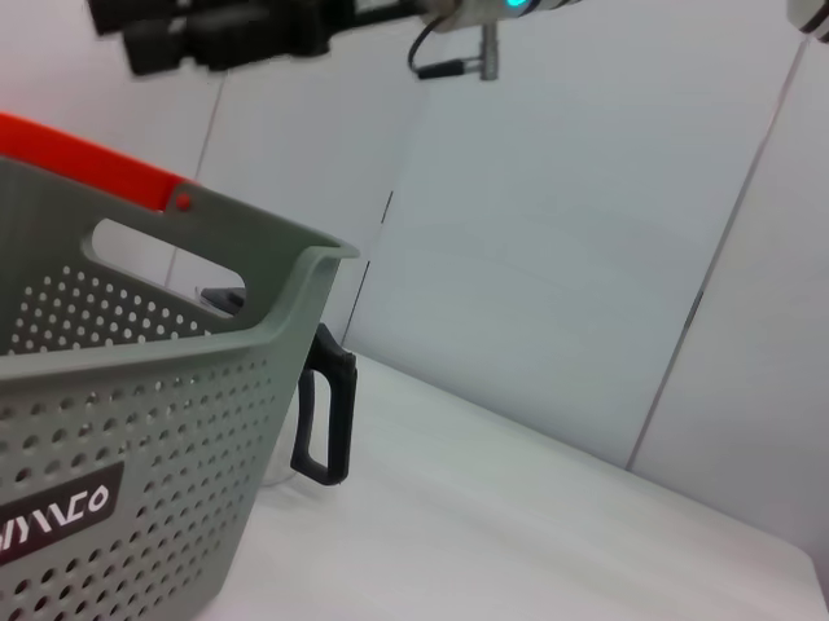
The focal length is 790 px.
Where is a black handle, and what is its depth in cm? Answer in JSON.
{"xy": [329, 359], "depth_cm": 51.3}
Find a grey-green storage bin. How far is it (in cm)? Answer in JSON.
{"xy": [145, 400], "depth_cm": 26.3}
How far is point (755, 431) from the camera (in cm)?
82.9
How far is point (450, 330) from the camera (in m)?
0.947
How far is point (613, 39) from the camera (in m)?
0.864
